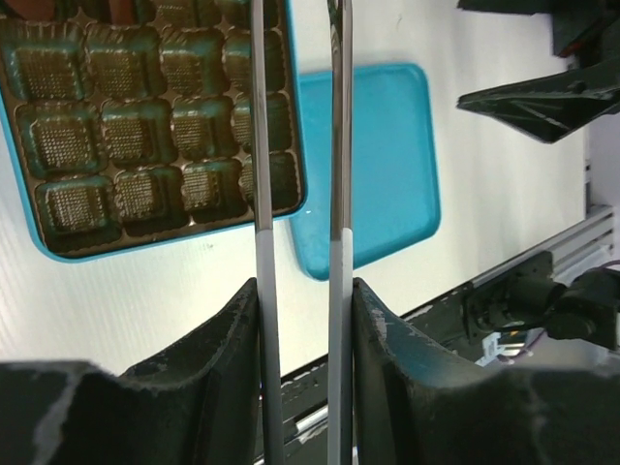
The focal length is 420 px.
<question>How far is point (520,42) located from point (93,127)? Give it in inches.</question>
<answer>Straight line: 19.9 inches.</answer>
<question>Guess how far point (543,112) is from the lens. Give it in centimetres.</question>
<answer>Maybe 29.5 centimetres.</answer>
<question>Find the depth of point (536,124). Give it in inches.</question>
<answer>Point (536,124) sits about 12.1 inches away.</answer>
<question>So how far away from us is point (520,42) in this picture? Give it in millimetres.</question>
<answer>Estimated at 521 millimetres.</answer>
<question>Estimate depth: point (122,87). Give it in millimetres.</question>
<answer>About 269 millimetres from the camera.</answer>
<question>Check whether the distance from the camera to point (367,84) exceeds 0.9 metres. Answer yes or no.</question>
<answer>No.</answer>
